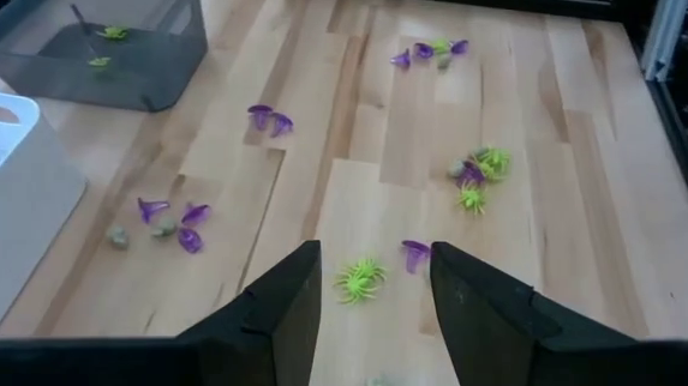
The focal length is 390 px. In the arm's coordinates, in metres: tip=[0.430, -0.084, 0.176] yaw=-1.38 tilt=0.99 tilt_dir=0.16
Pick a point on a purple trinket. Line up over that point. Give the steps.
Purple trinket: pixel (417, 254)
Where the gripper would land: (344, 381)
Gap right in the image ≈ 0.056 m
Gap up in the image ≈ 0.090 m
Image right, in the arm's axes = (cos(yaw), sin(yaw)) = (cos(-1.38), sin(-1.38)) = (0.190, -0.982)
Image up, in the arm's axes = (-sin(yaw), cos(yaw)) = (0.982, 0.190)
Move = gap right * image right + gap up * image up = 0.056 * (0.190, -0.982) + 0.090 * (0.982, 0.190) = (0.099, -0.038) m
Target = tip + move = (0.430, -0.084) + (0.099, -0.038) = (0.529, -0.122) m
Distance to move = sqrt(0.099^2 + (-0.038)^2) = 0.106 m
Lined up already (within 0.02 m)? 0.106 >= 0.02, so no
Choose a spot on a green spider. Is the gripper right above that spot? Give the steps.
Green spider: pixel (359, 278)
Where the gripper would land: (344, 381)
Gap right in the image ≈ 0.010 m
Gap up in the image ≈ 0.067 m
Image right, in the arm's axes = (cos(yaw), sin(yaw)) = (cos(-1.38), sin(-1.38)) = (0.190, -0.982)
Image up, in the arm's axes = (-sin(yaw), cos(yaw)) = (0.982, 0.190)
Move = gap right * image right + gap up * image up = 0.010 * (0.190, -0.982) + 0.067 * (0.982, 0.190) = (0.068, 0.003) m
Target = tip + move = (0.430, -0.084) + (0.068, 0.003) = (0.498, -0.081) m
Distance to move = sqrt(0.068^2 + 0.003^2) = 0.068 m
Lined up (within 0.02 m)? 0.068 >= 0.02, so no
